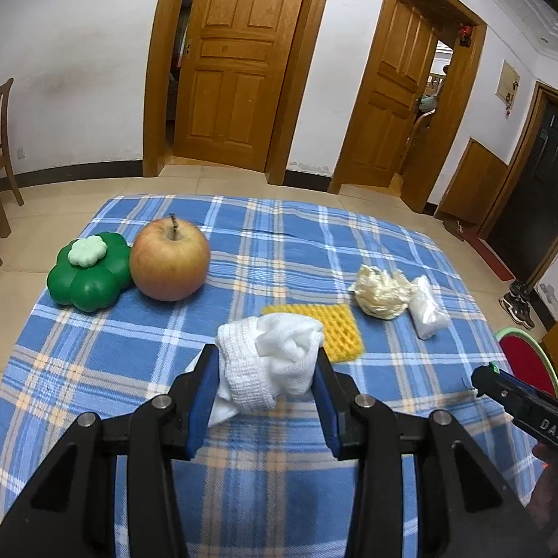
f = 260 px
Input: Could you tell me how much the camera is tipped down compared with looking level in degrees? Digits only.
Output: 42
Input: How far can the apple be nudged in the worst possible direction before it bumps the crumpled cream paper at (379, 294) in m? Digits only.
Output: 0.128
